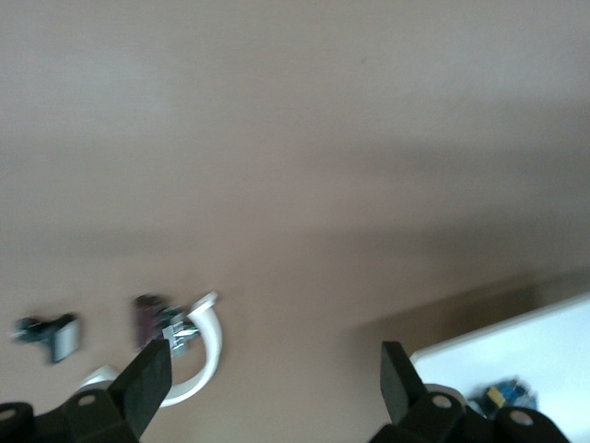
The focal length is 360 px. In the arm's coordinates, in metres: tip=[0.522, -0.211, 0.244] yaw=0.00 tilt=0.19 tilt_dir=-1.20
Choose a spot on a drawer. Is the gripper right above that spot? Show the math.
Drawer: at (525, 355)
Going straight down, the gripper lands at: (273, 224)
Offset right in the picture: about 0.267 m
Offset up in the picture: about -0.137 m
Picture right, in the arm's axes = (cos(yaw), sin(yaw)) = (cos(0.00), sin(0.00)) = (1.000, 0.000)
Picture up, in the arm's axes = (-sin(yaw), cos(yaw)) = (0.000, 1.000)
Move = offset right * picture right + offset up * picture up = 0.267 * (1.000, 0.000) + (-0.137) * (0.000, 1.000) = (0.267, -0.137) m
Goal = tip + move = (0.522, -0.211) + (0.267, -0.137) = (0.789, -0.348) m
Length of the move = sqrt(0.267^2 + (-0.137)^2) = 0.300 m
Lined up (within 0.02 m)? 0.300 >= 0.02, so no
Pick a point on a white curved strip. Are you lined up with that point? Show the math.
White curved strip: at (206, 342)
Going straight down, the gripper lands at: (273, 224)
Offset right in the picture: about -0.088 m
Offset up in the picture: about -0.151 m
Picture right, in the arm's axes = (cos(yaw), sin(yaw)) = (cos(0.00), sin(0.00)) = (1.000, 0.000)
Picture up, in the arm's axes = (-sin(yaw), cos(yaw)) = (0.000, 1.000)
Move = offset right * picture right + offset up * picture up = -0.088 * (1.000, 0.000) + (-0.151) * (0.000, 1.000) = (-0.088, -0.151) m
Goal = tip + move = (0.522, -0.211) + (-0.088, -0.151) = (0.434, -0.362) m
Length of the move = sqrt((-0.088)^2 + (-0.151)^2) = 0.175 m
Lined up (within 0.02 m)? 0.175 >= 0.02, so no
